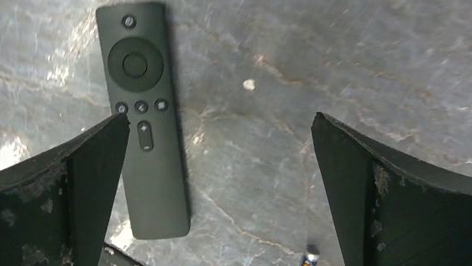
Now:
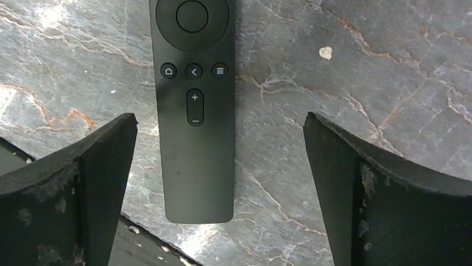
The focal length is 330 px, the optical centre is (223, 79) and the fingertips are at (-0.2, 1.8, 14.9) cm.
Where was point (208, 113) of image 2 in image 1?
[156, 141]
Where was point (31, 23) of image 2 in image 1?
[16, 80]
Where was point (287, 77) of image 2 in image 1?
[221, 106]
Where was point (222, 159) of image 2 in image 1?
[174, 179]
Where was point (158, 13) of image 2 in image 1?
[109, 64]
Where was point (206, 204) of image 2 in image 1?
[166, 220]
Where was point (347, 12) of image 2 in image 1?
[260, 51]
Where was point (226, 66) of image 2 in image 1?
[166, 102]
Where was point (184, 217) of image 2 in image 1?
[149, 233]
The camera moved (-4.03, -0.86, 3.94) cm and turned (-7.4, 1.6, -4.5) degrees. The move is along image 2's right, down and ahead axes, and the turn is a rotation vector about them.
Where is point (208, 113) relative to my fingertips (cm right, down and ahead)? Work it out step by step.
In image 1: (156, 141)
Lens distortion: small
With the camera's turn undone = (156, 141) rotated by (7.4, -1.6, 4.5) degrees = (144, 92)
Parallax in x = 144 - 208 = -64 px
Pixels from centre = 144 - 223 = -79 px
Depth = (focal length * move right - pixels from centre * move ahead) / parallax = (330 * (-4.03) - (-79) * 3.94) / (-64) = (-1329.9 - (-311.26)) / (-64) = -1018.64 / (-64) = 15.9 cm
Right of the camera = (x - centre x) * depth / focal length = (208 - 223) * 15.9 / 330 = -0.7 cm
Down from the camera = (y - centre y) * depth / focal length = (113 - 79) * 15.9 / 330 = 1.6 cm
Offset = (right, down, depth) - fingertips = (-0.7, 1.6, 15.9) - (-0.2, 1.8, 14.9) = (-0.5, -0.2, 1.0) cm
Would closing now pinch that exact spot? maybe
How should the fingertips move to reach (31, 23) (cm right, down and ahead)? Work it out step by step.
In image 1: (16, 80)
Lens distortion: small
With the camera's turn undone = (16, 80) rotated by (7.4, -1.6, 4.5) degrees = (3, 20)
Parallax in x = 3 - 31 = -28 px
Pixels from centre = 3 - 223 = -220 px
Depth = (focal length * move right - pixels from centre * move ahead) / parallax = (330 * (-4.03) - (-220) * 3.94) / (-28) = (-1329.9 - (-866.8)) / (-28) = -463.1 / (-28) = 16.5 cm
Right of the camera = (x - centre x) * depth / focal length = (31 - 223) * 16.5 / 330 = -9.6 cm
Down from the camera = (y - centre y) * depth / focal length = (23 - 79) * 16.5 / 330 = -2.8 cm
Offset = (right, down, depth) - fingertips = (-9.6, -2.8, 16.5) - (-0.2, 1.8, 14.9) = (-9.4, -4.6, 1.6) cm
Would closing now pinch that exact spot? no
